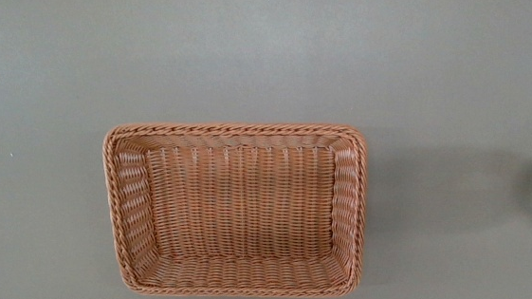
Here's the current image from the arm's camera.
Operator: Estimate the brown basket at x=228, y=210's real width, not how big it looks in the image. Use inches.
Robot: It measures about 9.4in.
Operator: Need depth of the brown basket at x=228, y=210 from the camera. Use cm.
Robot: About 55.3cm from the camera.
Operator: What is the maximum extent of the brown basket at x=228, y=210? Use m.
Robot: Somewhere around 0.336m.
